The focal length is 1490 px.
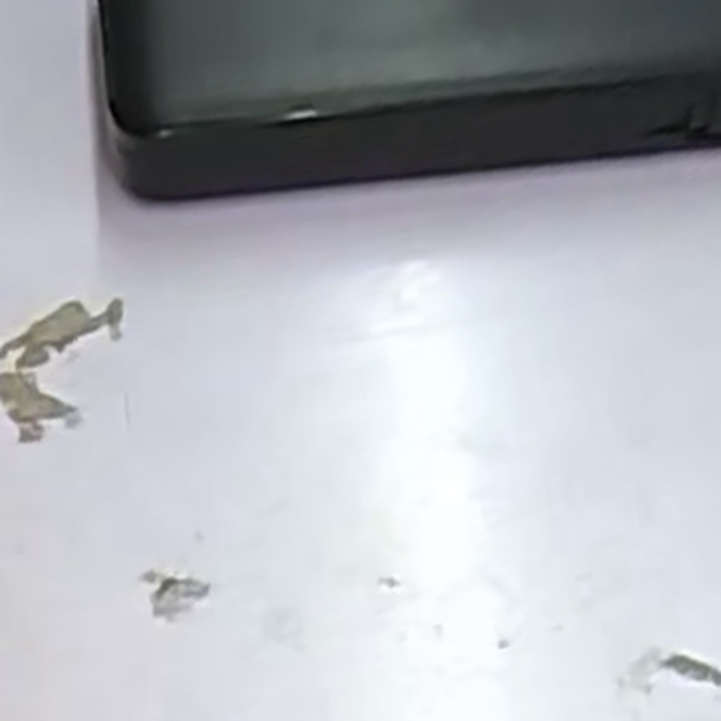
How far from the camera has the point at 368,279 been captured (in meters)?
0.29

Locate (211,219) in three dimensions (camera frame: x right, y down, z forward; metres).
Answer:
(-0.029, -0.027, 0.296)

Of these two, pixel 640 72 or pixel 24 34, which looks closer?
pixel 640 72

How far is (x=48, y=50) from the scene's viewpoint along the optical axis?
0.34 m

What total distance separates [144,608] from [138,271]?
7.2 cm

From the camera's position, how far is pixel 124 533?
253 millimetres

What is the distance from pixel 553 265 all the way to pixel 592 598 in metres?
0.07

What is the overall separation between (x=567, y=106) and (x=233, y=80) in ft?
0.21

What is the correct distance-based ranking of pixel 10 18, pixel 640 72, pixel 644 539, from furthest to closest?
pixel 10 18 > pixel 640 72 > pixel 644 539

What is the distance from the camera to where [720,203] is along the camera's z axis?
304 millimetres

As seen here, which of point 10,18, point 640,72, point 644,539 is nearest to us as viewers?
point 644,539

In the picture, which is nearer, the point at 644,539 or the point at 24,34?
the point at 644,539

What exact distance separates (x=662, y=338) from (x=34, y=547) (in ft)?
0.41

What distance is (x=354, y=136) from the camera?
0.29 metres

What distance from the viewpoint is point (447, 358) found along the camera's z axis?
280 mm

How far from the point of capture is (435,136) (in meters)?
0.30

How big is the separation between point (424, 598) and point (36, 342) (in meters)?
0.09

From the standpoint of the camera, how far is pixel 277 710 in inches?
9.38

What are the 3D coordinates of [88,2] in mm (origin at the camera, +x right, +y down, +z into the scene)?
(-61, -80, 341)

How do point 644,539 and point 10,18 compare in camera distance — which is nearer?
point 644,539

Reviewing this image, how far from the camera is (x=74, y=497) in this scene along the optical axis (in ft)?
0.84

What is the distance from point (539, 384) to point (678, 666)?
0.203ft

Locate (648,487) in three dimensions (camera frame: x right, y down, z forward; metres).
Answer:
(0.052, 0.023, 0.268)
